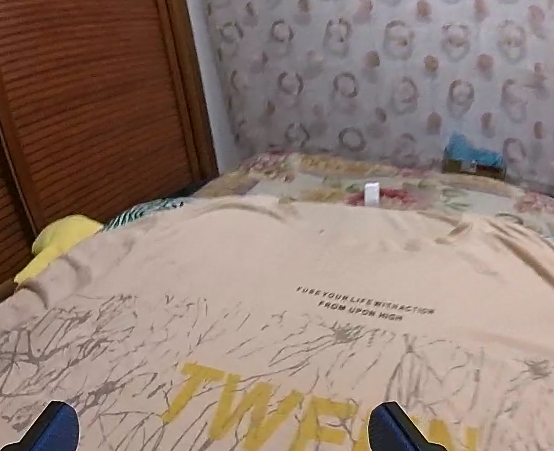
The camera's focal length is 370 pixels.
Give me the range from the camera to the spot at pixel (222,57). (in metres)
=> It's 2.19 m away.
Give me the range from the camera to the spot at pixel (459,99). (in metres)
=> It's 1.73 m away.
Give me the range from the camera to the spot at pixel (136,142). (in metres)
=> It's 1.18 m away.
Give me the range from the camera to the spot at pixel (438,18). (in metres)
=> It's 1.59 m away.
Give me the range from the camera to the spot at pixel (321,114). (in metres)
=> It's 2.11 m away.
